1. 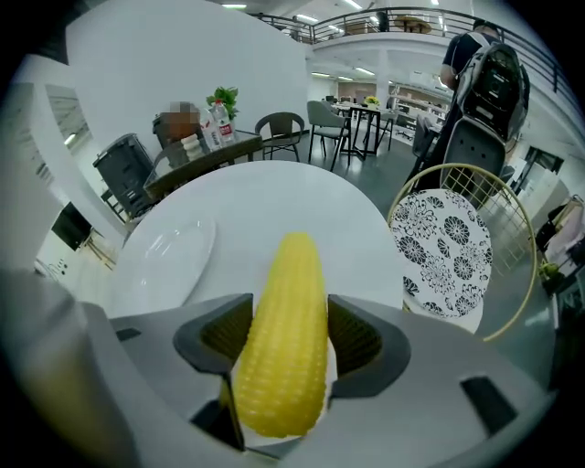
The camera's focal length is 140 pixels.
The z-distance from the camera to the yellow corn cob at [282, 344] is 0.074 metres.
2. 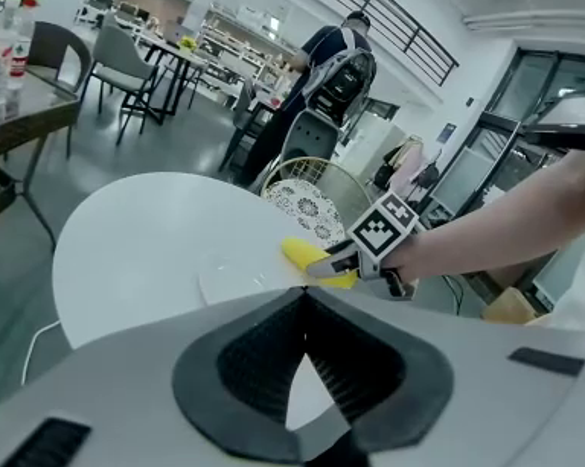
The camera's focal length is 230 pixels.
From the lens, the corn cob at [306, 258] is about 0.456 metres away.
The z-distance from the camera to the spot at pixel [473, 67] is 3.311 metres.
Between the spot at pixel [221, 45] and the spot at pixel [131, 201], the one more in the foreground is the spot at pixel [131, 201].
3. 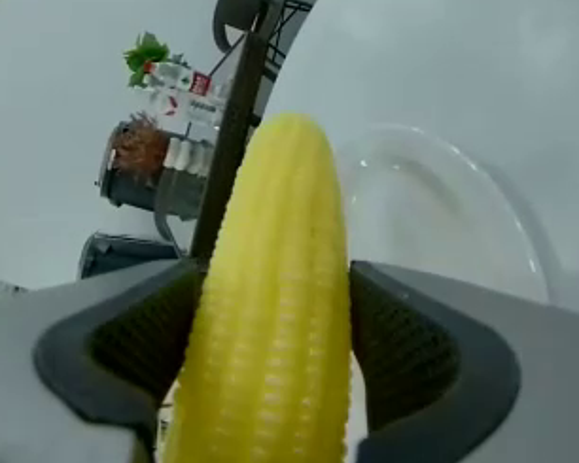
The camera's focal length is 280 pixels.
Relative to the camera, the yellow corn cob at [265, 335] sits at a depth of 0.099 metres.
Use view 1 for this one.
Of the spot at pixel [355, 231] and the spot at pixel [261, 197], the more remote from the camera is the spot at pixel [261, 197].
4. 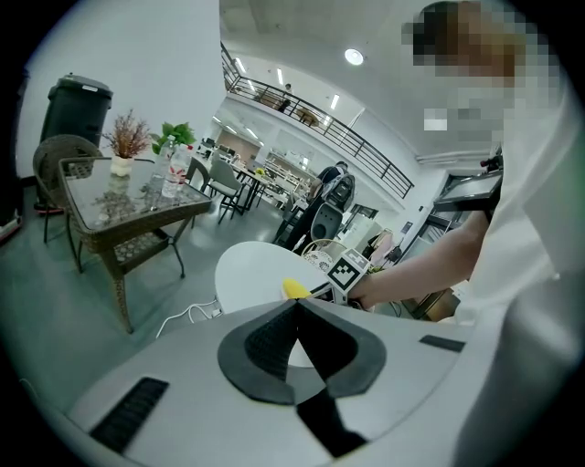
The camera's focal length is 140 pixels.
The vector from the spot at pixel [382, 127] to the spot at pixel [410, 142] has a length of 1.227 metres.
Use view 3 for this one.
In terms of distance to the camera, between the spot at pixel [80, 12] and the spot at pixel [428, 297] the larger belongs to the spot at pixel [80, 12].
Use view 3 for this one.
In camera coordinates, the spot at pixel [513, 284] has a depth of 0.114 metres.
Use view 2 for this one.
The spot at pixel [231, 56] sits 3.598 metres from the camera.
